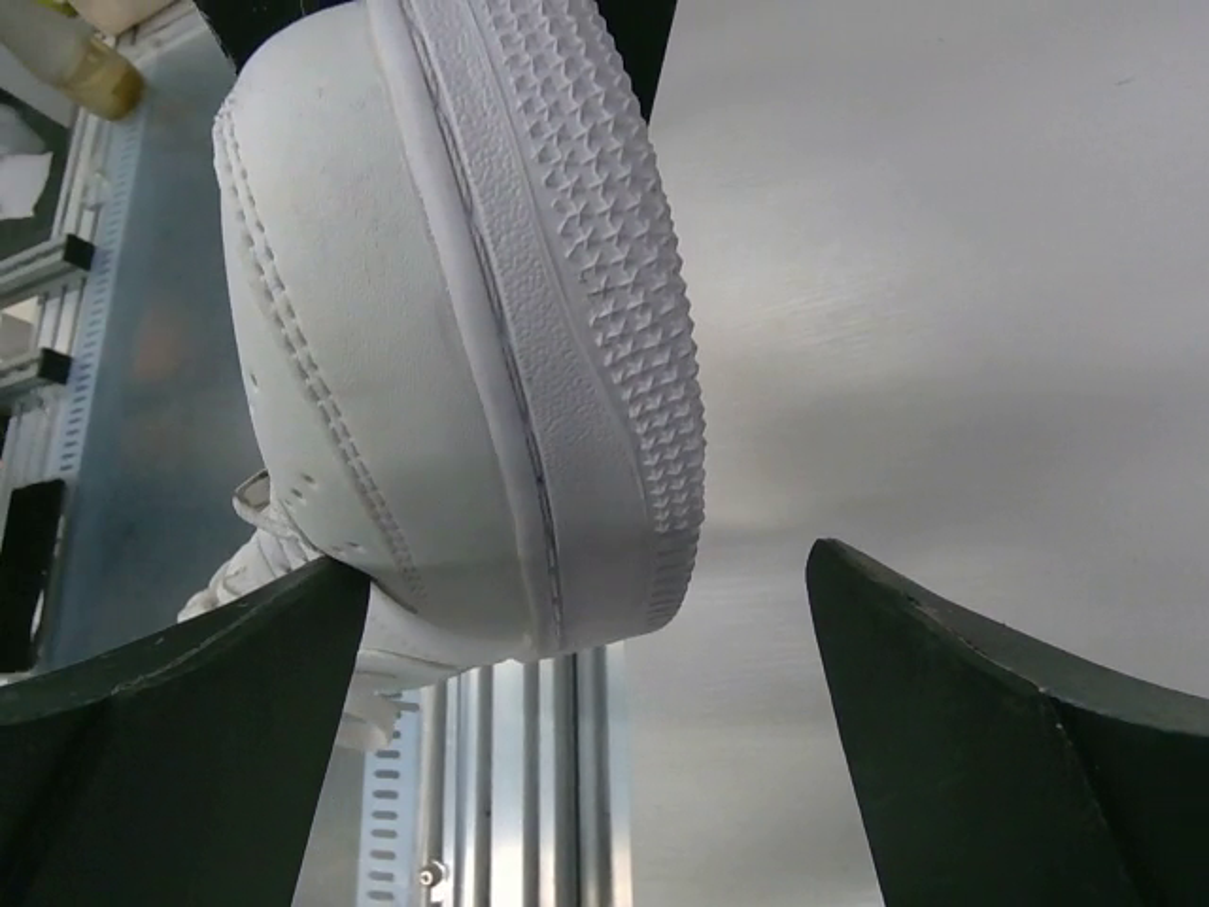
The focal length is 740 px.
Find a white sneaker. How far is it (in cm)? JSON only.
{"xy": [463, 329], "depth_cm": 8.4}
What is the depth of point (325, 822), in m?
0.438
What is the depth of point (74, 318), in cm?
71.9
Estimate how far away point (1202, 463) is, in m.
0.304
